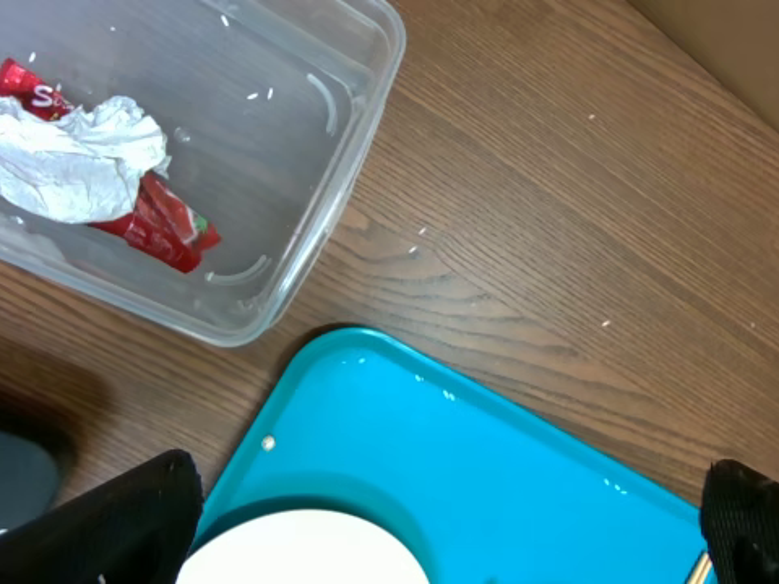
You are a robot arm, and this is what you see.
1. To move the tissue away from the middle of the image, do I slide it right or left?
left
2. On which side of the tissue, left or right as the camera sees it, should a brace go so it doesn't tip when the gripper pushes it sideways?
left
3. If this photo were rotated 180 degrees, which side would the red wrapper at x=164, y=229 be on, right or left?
right
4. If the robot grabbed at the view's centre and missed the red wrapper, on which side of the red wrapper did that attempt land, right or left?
right
